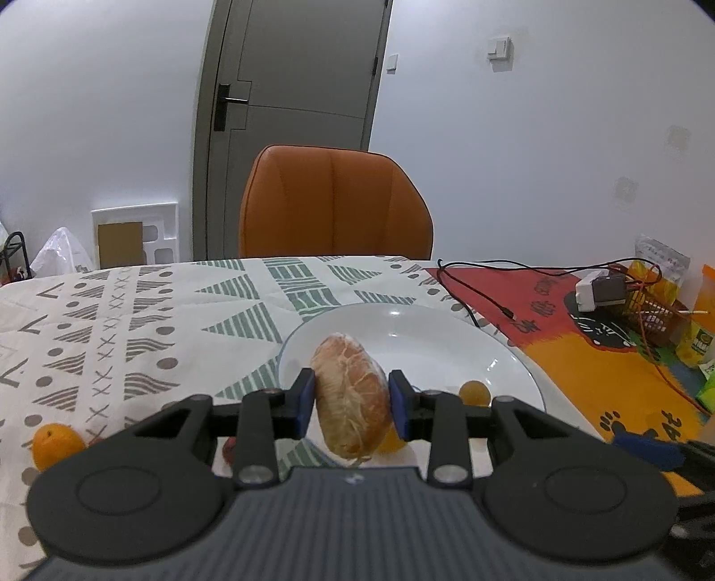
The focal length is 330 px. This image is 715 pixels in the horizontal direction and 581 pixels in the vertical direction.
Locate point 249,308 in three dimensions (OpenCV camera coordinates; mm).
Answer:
(-111, 10, 341)

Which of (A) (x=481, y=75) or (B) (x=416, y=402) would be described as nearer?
(B) (x=416, y=402)

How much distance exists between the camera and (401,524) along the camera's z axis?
46 millimetres

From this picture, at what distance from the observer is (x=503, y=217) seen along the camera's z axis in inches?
36.95

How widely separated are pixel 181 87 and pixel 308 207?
1.11 meters

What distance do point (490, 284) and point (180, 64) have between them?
154.4 centimetres

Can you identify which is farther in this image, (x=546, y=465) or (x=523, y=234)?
(x=523, y=234)

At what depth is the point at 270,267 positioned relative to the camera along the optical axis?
44.6 centimetres

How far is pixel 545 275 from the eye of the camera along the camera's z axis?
0.64m

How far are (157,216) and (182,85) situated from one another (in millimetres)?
637

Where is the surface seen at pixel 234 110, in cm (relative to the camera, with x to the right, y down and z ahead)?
(-55.2, -87.2, 129.2)

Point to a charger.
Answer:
(599, 291)

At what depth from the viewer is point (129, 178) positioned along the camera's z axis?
1.22m

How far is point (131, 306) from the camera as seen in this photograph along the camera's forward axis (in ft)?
1.00

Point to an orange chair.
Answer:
[335,201]

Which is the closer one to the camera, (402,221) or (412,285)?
(412,285)

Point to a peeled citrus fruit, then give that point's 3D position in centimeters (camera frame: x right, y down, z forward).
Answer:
[351,393], at (-0.1, 3.8, 12.8)

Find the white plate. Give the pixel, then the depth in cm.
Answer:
(428, 330), 31.3 cm

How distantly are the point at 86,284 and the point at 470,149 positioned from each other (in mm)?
1135

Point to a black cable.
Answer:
(473, 291)

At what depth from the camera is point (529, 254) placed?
2.841 feet

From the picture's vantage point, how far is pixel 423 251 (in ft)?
2.62
